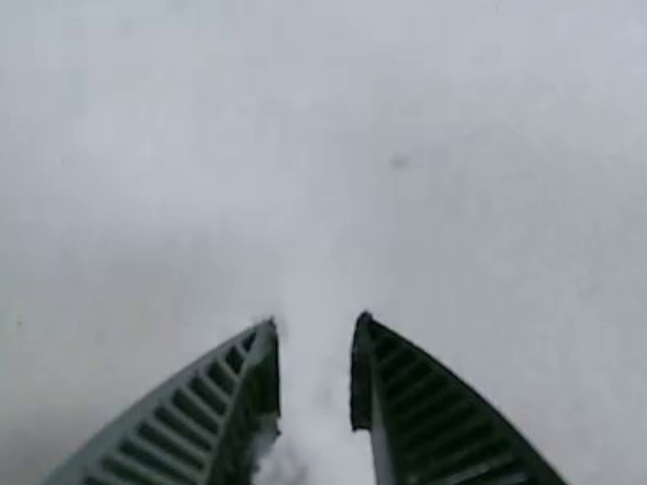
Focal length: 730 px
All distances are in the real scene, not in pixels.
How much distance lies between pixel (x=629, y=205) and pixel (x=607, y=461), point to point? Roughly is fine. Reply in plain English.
Around 3 inches, point to point.

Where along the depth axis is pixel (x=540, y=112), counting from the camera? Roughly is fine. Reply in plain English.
Somewhere near 8 inches.

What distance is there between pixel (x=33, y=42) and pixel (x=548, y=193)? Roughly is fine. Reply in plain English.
I get 6 inches.

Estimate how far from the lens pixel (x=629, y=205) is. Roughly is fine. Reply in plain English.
Roughly 8 inches from the viewpoint.

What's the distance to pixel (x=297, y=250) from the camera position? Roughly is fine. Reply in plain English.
Pixel (x=297, y=250) sits about 7 inches away.

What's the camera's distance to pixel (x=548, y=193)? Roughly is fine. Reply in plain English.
8 inches or so.

